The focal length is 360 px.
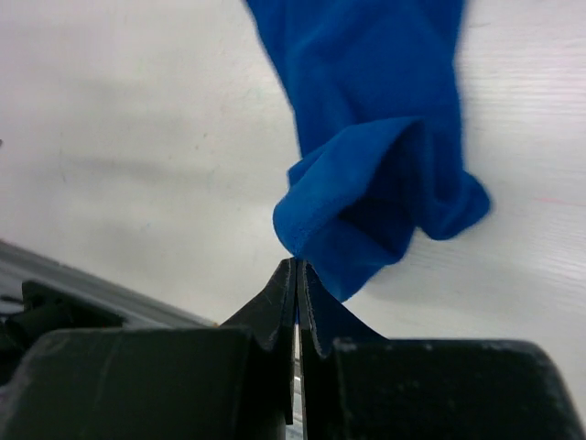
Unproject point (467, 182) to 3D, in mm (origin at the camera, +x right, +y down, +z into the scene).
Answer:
(109, -28, 235)

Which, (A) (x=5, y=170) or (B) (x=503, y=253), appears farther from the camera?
(A) (x=5, y=170)

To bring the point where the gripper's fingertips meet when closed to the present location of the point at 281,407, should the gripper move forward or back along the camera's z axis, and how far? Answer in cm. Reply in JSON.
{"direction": "back", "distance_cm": 8.5}

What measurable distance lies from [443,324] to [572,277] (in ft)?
0.29

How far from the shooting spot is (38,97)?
43.3 centimetres

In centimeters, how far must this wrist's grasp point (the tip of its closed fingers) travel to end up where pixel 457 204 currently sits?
13.7

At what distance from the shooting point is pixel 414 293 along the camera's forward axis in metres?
0.27

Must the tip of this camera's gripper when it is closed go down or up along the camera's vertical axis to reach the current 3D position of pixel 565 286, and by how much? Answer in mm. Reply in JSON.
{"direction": "down", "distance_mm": 21}

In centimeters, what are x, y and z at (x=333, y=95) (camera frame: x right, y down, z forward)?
(2.4, -9.5, 26.4)

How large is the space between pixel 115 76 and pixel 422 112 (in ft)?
1.02

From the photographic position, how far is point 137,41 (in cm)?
34.8

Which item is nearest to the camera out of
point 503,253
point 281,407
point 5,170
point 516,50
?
point 281,407

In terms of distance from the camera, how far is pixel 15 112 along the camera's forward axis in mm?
460

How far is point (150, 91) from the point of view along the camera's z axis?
353 mm

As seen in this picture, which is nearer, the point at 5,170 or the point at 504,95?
the point at 504,95

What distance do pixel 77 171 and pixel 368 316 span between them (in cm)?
37.4

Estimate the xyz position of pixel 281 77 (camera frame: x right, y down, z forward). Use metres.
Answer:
(-0.015, -0.118, 0.287)

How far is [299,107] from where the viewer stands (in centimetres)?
27.8

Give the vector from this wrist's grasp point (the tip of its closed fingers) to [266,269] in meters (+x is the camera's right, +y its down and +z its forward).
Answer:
(-0.029, 0.021, 0.180)

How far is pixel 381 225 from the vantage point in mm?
257

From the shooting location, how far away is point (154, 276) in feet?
1.31

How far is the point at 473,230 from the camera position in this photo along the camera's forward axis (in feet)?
0.81

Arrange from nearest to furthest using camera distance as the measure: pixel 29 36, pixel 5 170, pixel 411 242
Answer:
pixel 411 242
pixel 29 36
pixel 5 170

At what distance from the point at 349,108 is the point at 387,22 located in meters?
0.06

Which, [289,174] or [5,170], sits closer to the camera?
[289,174]

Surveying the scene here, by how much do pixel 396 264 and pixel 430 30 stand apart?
0.534ft

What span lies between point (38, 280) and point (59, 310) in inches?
3.18
